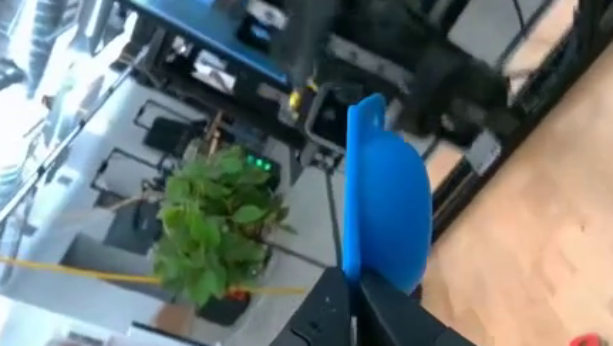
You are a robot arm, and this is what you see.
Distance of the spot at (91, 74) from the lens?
183.8 in.

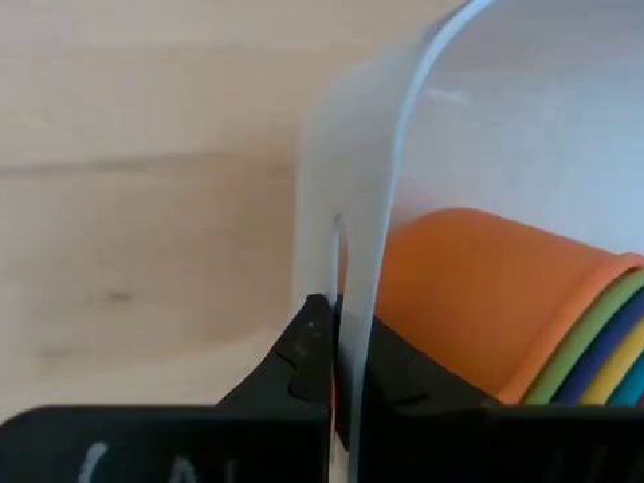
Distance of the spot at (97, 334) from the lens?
7.3 in.

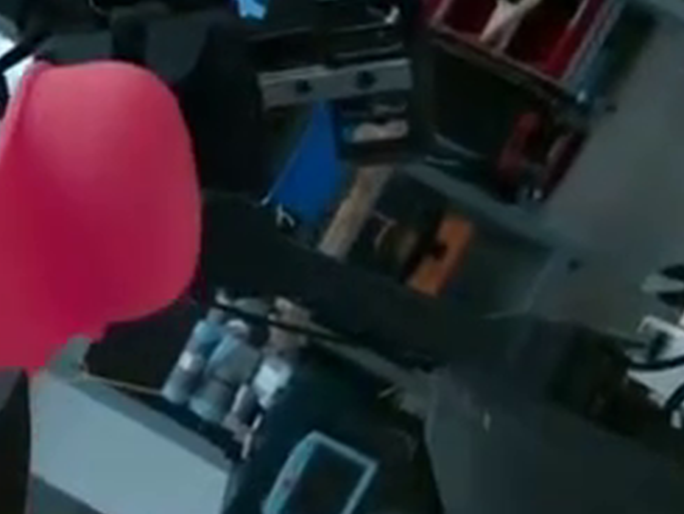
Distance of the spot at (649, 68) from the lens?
168.5 in.

